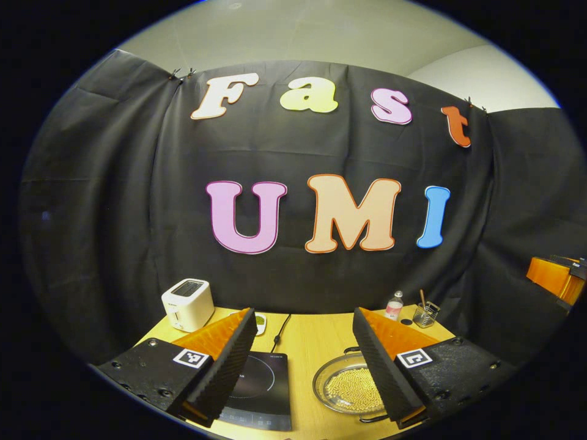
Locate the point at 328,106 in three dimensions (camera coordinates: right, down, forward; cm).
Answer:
(12.4, -49.5, 62.3)

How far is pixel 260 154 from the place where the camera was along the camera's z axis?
646 mm

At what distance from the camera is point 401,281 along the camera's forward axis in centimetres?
71.1

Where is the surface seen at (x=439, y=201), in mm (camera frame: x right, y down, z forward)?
(607, -94, 649)

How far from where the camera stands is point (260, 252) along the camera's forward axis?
0.697 meters

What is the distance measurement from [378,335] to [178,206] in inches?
31.39

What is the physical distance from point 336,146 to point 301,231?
0.369 meters

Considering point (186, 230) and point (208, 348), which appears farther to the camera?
point (186, 230)

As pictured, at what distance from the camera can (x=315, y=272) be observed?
0.702m

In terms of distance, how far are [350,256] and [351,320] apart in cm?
31.2

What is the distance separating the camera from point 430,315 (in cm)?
52.9

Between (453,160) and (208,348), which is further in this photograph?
(453,160)

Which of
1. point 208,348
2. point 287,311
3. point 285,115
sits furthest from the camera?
point 287,311

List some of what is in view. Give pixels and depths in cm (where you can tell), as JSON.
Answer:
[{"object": "shallow metal pot", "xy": [342, 386]}, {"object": "black induction cooktop", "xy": [263, 391]}, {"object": "wooden table", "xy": [312, 342], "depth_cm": 53.9}, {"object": "white toaster", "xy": [187, 304], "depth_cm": 50.9}, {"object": "stick", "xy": [422, 298], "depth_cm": 61.8}, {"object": "small bottle", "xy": [395, 305], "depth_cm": 56.7}]

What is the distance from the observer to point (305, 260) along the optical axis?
0.696m

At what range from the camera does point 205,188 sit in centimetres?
68.1

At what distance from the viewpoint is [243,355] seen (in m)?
0.095

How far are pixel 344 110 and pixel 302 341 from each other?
0.963m
